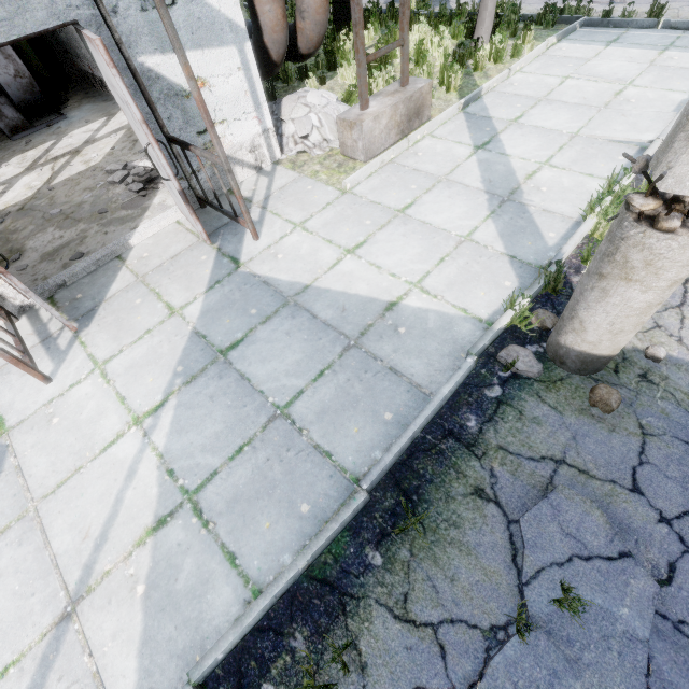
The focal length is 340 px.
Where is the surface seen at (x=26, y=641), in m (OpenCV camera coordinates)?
(-2.21, 2.06, 2.40)

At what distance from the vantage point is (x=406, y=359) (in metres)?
3.32

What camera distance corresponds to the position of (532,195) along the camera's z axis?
4.54 m

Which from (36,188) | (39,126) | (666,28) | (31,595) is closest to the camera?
(31,595)

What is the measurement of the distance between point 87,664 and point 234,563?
1.06m

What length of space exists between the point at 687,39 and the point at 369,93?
20.6 ft

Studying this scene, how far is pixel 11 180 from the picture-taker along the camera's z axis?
6926mm

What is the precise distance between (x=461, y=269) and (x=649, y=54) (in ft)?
23.0

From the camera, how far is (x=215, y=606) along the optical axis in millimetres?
2365

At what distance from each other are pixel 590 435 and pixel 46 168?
10.1 m

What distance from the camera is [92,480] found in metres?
3.03

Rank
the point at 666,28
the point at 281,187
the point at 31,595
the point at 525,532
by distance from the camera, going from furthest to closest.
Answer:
the point at 666,28 > the point at 281,187 > the point at 31,595 > the point at 525,532

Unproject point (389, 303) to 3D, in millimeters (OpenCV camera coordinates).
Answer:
(489, -454, 3771)

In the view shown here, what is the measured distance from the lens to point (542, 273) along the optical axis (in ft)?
12.2

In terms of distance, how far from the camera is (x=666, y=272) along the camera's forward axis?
6.73ft

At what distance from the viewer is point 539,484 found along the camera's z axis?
8.30 feet

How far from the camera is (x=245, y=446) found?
3021 millimetres

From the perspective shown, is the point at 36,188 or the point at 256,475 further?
the point at 36,188

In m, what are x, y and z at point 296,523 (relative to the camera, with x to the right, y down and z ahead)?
(-0.36, 1.35, 2.60)

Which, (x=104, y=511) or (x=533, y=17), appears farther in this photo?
(x=533, y=17)

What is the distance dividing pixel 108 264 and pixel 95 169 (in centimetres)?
317

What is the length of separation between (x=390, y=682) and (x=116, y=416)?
3129 mm

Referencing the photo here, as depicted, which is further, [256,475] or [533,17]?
[533,17]
